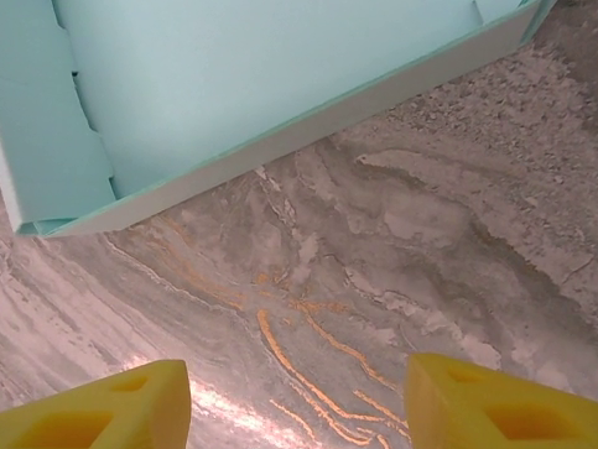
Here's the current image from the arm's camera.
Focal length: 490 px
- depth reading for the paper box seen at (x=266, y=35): 16.1 centimeters
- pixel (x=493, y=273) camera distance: 14.3 centimeters
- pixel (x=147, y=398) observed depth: 7.6 centimeters
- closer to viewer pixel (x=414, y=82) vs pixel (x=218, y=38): pixel (x=414, y=82)
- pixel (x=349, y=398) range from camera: 15.6 centimeters
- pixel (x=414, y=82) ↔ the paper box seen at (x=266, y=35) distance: 5.9 centimeters
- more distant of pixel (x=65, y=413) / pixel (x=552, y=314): pixel (x=552, y=314)
